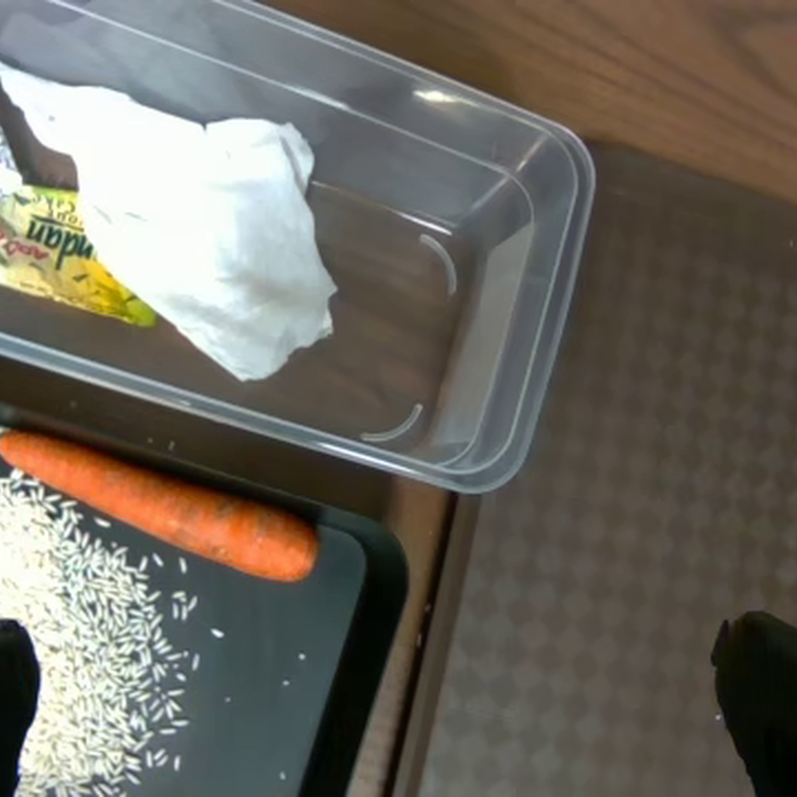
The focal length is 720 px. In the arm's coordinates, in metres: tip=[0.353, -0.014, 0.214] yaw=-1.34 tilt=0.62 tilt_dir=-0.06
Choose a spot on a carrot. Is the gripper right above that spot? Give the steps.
Carrot: at (224, 528)
Going straight down, the gripper lands at: (278, 547)
Error right in the image ≈ -0.022 m
Error up in the image ≈ 0.007 m
Image right, in the arm's axes = (cos(yaw), sin(yaw)) = (cos(-1.34), sin(-1.34)) = (0.229, -0.973)
Image up, in the arm's axes = (-sin(yaw), cos(yaw)) = (0.973, 0.229)
Move = error right × image right + error up × image up = -0.022 × (0.229, -0.973) + 0.007 × (0.973, 0.229) = (0.002, 0.023) m
Target = tip + move = (0.353, -0.014) + (0.002, 0.023) = (0.355, 0.009) m
Length of the move = √(0.002² + 0.023²) = 0.023 m
Lined up (within 0.02 m)? 0.023 ≥ 0.02, so no
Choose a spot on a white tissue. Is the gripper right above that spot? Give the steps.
White tissue: at (200, 224)
Going straight down, the gripper lands at: (278, 547)
Error right in the image ≈ -0.036 m
Error up in the image ≈ 0.129 m
Image right, in the arm's axes = (cos(yaw), sin(yaw)) = (cos(-1.34), sin(-1.34)) = (0.229, -0.973)
Image up, in the arm's axes = (-sin(yaw), cos(yaw)) = (0.973, 0.229)
Move = error right × image right + error up × image up = -0.036 × (0.229, -0.973) + 0.129 × (0.973, 0.229) = (0.117, 0.065) m
Target = tip + move = (0.353, -0.014) + (0.117, 0.065) = (0.470, 0.051) m
Length of the move = √(0.117² + 0.065²) = 0.134 m
Lined up (within 0.02 m)? 0.134 ≥ 0.02, so no
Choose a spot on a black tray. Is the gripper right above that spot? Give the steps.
Black tray: at (308, 629)
Going straight down, the gripper lands at: (278, 547)
Error right in the image ≈ 0.015 m
Error up in the image ≈ -0.037 m
Image right, in the arm's axes = (cos(yaw), sin(yaw)) = (cos(-1.34), sin(-1.34)) = (0.229, -0.973)
Image up, in the arm's axes = (-sin(yaw), cos(yaw)) = (0.973, 0.229)
Move = error right × image right + error up × image up = 0.015 × (0.229, -0.973) + (-0.037) × (0.973, 0.229) = (-0.033, -0.023) m
Target = tip + move = (0.353, -0.014) + (-0.033, -0.023) = (0.320, -0.037) m
Length of the move = √((-0.033)² + (-0.023)²) = 0.040 m
Lined up (within 0.02 m)? 0.040 ≥ 0.02, so no
